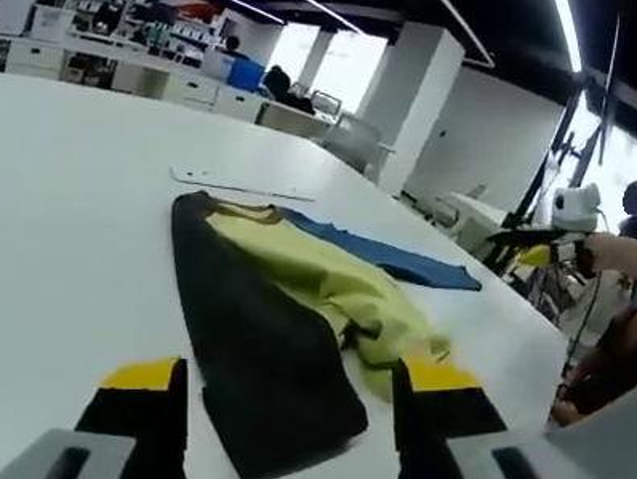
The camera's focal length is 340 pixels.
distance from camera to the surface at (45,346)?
0.159 m.
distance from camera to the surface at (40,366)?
0.146 m.
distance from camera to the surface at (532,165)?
4.061 m.
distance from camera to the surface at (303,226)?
0.514 m.
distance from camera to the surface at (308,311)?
0.302 m.
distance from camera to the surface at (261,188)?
0.599 m.
